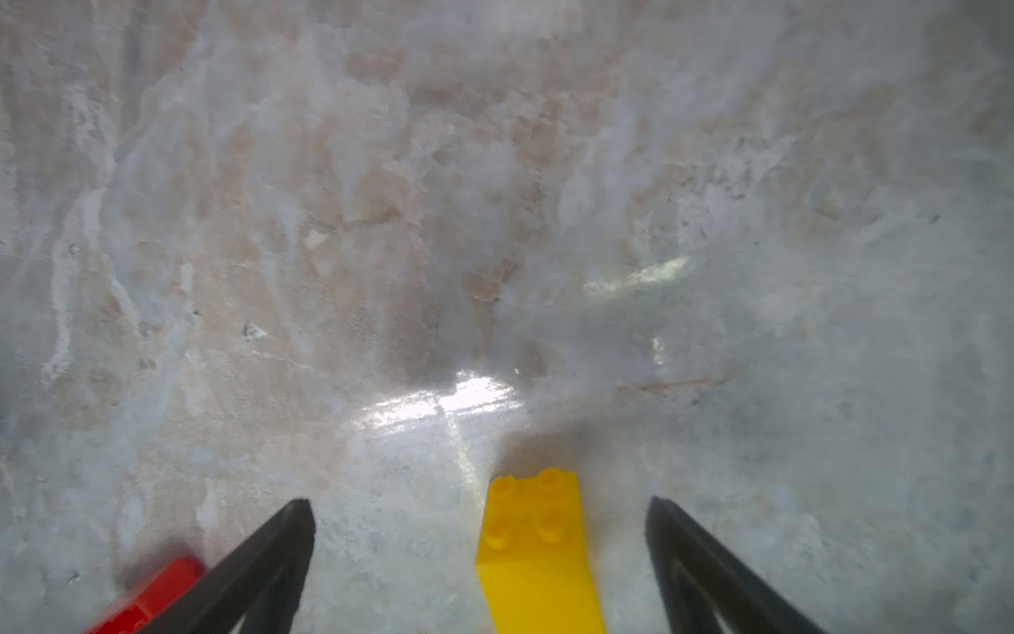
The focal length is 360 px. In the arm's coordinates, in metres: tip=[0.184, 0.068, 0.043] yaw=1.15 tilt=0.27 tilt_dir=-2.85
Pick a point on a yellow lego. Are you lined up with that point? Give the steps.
Yellow lego: pixel (533, 571)
Where the gripper would land: (495, 445)
Gap right in the image: about 0.015 m
Gap up in the image: about -0.015 m
Image right, in the arm's axes = (cos(yaw), sin(yaw)) = (cos(1.15), sin(1.15)) = (0.408, 0.913)
Image up, in the arm's axes = (-sin(yaw), cos(yaw)) = (-0.913, 0.408)
Move = gap right * image right + gap up * image up = 0.015 * (0.408, 0.913) + (-0.015) * (-0.913, 0.408) = (0.020, 0.008) m
New position = tip + move = (0.184, 0.068) + (0.020, 0.008) = (0.204, 0.076) m
Length of the move = sqrt(0.020^2 + 0.008^2) = 0.022 m
Lined up (within 0.02 m)? 0.022 >= 0.02, so no
